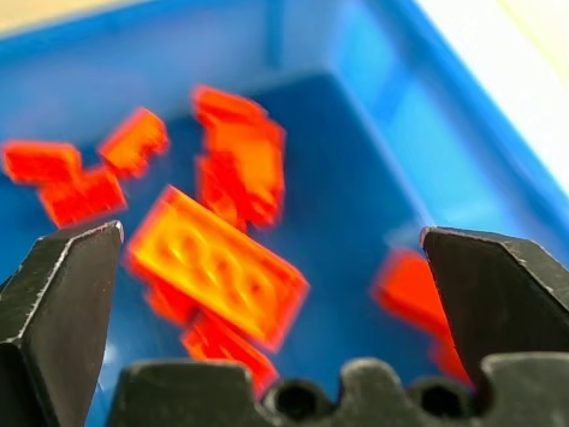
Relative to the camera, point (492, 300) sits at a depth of 8.1 cm.
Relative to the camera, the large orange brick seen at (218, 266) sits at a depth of 16.8 cm.
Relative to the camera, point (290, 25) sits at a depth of 21.1 cm.
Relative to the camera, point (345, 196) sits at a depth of 21.2 cm.
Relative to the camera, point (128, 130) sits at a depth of 20.1 cm.
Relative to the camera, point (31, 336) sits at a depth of 5.7 cm.
